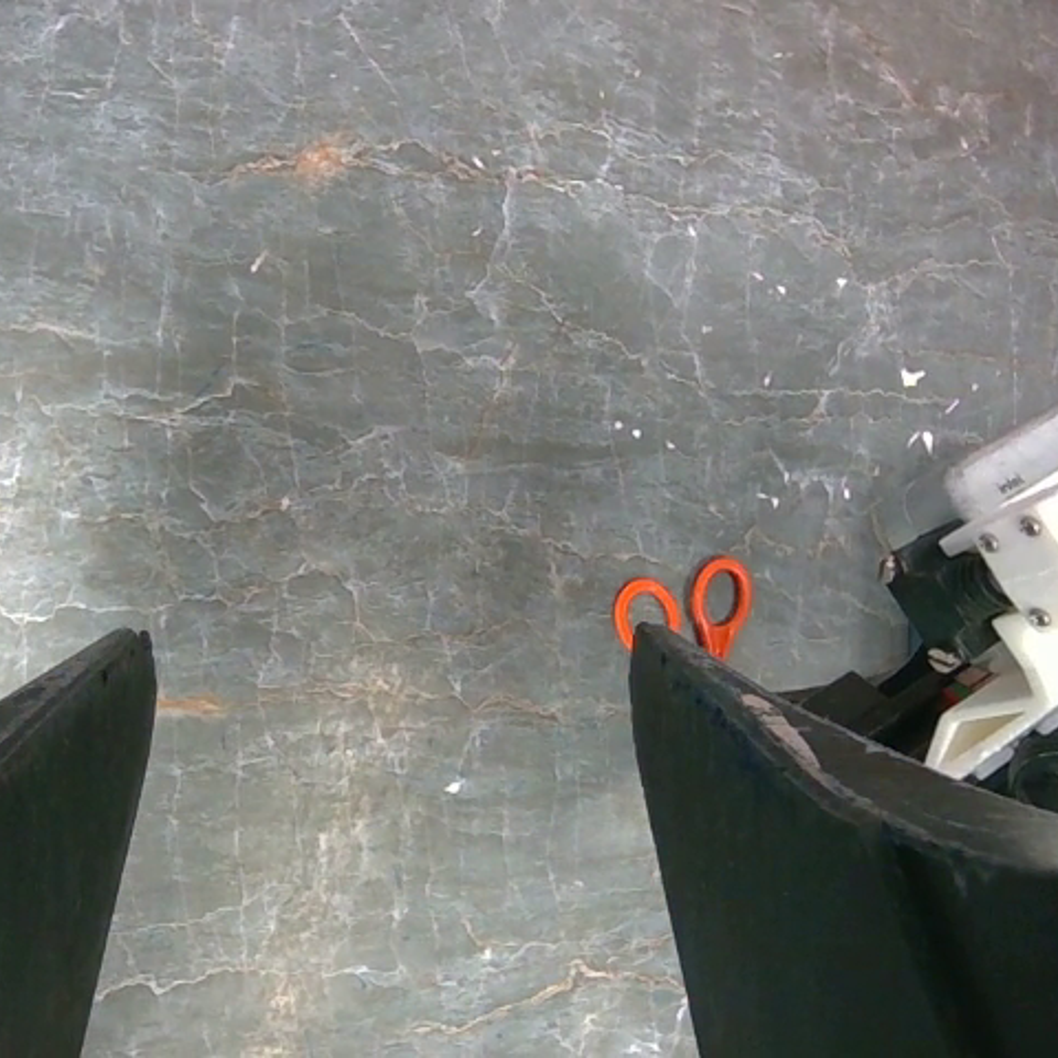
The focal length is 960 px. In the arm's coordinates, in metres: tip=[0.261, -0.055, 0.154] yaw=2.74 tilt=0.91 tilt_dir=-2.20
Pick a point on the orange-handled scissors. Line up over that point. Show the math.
Orange-handled scissors: pixel (726, 627)
Where the gripper would land: (255, 593)
Offset right in the picture ≈ 0.165 m
Offset up in the picture ≈ -0.016 m
Picture right, in the arm's axes = (cos(yaw), sin(yaw)) = (cos(2.74), sin(2.74)) = (-0.920, 0.391)
Picture up, in the arm's axes = (-sin(yaw), cos(yaw)) = (-0.391, -0.920)
Move = offset right × picture right + offset up × picture up = 0.165 × (-0.920, 0.391) + (-0.016) × (-0.391, -0.920) = (-0.146, 0.079) m
New position = tip + move = (0.261, -0.055) + (-0.146, 0.079) = (0.115, 0.024) m
Distance to move = √((-0.146)² + 0.079²) = 0.166 m
Lined up before the move (within 0.02 m)? 0.166 ≥ 0.02, so no
